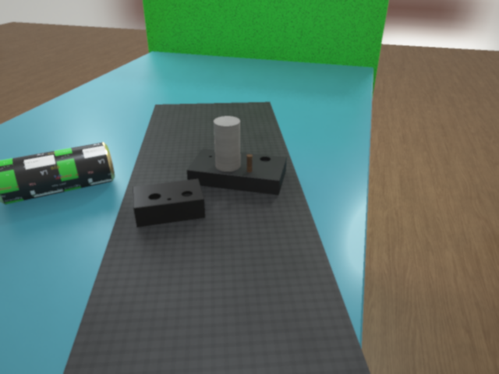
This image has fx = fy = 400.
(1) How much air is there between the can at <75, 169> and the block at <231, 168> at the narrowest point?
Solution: 92 millimetres.
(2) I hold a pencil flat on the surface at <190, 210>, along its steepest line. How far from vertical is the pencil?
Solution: 0 degrees.
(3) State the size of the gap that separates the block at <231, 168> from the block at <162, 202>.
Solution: 26 millimetres.
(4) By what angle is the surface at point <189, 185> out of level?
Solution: 0 degrees.
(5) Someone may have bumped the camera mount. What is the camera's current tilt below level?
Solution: 31 degrees.
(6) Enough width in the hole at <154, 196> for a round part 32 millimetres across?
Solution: No.
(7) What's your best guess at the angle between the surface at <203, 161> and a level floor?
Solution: 0 degrees.
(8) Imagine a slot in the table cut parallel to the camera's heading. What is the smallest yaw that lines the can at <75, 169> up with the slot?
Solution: 63 degrees.
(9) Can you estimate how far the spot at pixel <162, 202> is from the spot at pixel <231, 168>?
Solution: 110 millimetres.
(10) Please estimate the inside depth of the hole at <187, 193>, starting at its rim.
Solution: 4 millimetres.
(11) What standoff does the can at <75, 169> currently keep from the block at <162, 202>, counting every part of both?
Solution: 54 millimetres.
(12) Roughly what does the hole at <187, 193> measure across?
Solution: 13 millimetres.
